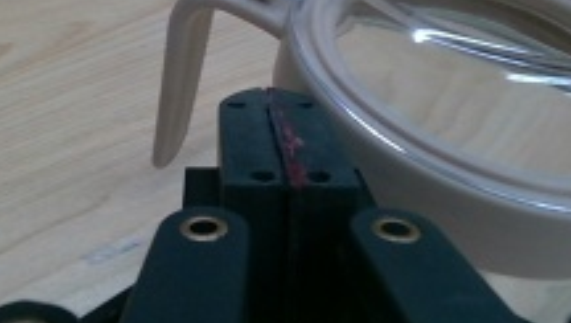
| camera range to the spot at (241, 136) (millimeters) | 94 |
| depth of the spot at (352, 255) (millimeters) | 75 |
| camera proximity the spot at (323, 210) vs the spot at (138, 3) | spot at (323, 210) |
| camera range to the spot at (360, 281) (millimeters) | 72 |
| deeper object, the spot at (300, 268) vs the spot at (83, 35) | spot at (83, 35) |
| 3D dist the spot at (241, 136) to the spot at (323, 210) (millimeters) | 20 |
